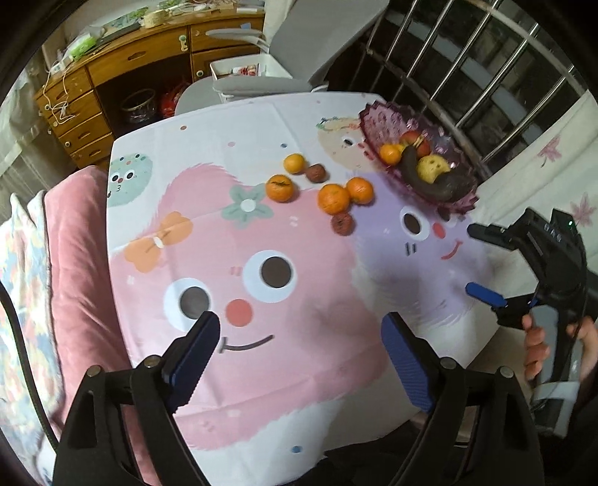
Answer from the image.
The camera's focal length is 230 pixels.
which is deeper the grey chair at (x=262, y=80) or the tablecloth at (x=262, y=374)
The grey chair
I'd like the distance from the camera to the point at (x=321, y=317). (in cm) Spell it out.
Twenty-nine centimetres
When you look at this picture and think about how far things are from the camera, which would you say is nearer, the point at (x=384, y=88) or the point at (x=446, y=102)?
The point at (x=446, y=102)
How far does the point at (x=437, y=149) lie from the point of view of this shot, in cm? Spell it out.
Forty-one centimetres
depth of the point at (x=159, y=111)
(in cm) Spell it out.
One hundred three centimetres
Say whether the point at (x=182, y=101) sits closer to the lens than the point at (x=350, y=211) does. Answer yes or no.
No
